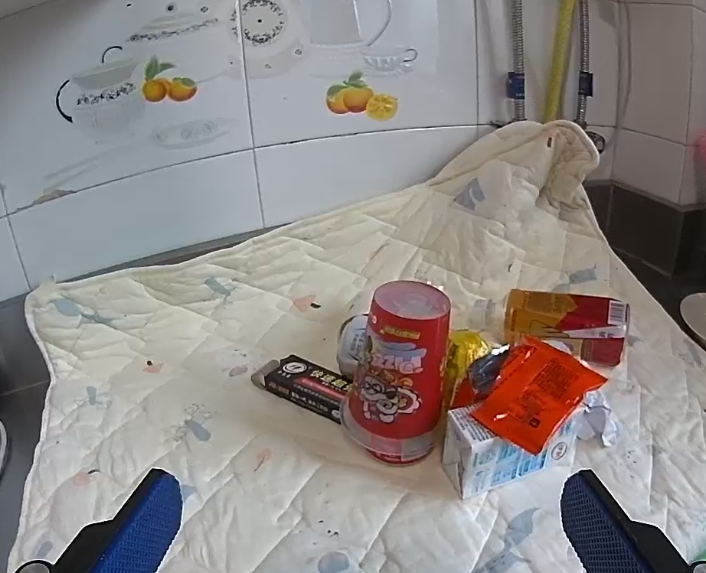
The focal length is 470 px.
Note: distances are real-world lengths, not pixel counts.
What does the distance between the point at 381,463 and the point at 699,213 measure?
69.2 cm

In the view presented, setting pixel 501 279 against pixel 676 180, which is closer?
pixel 501 279

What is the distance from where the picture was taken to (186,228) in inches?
22.46

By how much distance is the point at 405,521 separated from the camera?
12.78 inches

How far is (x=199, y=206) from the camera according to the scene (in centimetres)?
56.7

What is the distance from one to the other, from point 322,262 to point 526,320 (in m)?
0.268

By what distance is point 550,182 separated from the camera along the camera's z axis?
0.576 metres

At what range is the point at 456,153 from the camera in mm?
667

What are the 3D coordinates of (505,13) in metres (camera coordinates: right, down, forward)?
(0.220, -0.417, 0.598)

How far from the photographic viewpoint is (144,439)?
421mm

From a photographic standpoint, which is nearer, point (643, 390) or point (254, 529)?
point (254, 529)

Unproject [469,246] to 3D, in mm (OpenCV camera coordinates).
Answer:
(146, -52, 584)

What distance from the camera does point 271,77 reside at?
53.6 centimetres

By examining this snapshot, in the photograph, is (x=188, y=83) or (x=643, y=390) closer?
(x=643, y=390)

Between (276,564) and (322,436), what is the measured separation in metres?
0.141

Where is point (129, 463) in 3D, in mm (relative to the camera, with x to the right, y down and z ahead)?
(-214, 162, 390)

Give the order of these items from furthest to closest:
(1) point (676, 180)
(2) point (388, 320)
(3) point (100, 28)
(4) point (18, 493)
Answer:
1. (1) point (676, 180)
2. (3) point (100, 28)
3. (4) point (18, 493)
4. (2) point (388, 320)

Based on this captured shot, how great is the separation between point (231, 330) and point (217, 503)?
260 mm

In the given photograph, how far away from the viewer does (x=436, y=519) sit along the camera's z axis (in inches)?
12.73

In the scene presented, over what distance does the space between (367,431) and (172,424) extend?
0.212m

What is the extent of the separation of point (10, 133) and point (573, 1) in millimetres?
759

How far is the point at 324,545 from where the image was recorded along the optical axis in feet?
1.013

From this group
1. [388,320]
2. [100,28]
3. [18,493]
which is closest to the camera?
[388,320]
